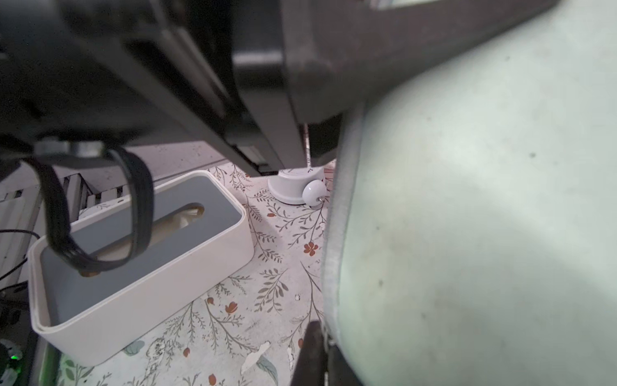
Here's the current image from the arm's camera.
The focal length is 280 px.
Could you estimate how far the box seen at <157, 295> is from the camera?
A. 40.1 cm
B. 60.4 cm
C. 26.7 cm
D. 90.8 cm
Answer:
C. 26.7 cm
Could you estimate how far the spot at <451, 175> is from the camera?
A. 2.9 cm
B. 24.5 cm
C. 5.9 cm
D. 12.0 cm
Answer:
C. 5.9 cm
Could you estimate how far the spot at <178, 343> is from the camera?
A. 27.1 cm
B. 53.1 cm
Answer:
A. 27.1 cm
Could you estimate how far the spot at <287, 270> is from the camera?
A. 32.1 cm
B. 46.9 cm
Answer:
A. 32.1 cm
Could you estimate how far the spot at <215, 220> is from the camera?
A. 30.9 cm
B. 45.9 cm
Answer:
A. 30.9 cm
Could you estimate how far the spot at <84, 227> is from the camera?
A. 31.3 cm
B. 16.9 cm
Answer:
A. 31.3 cm
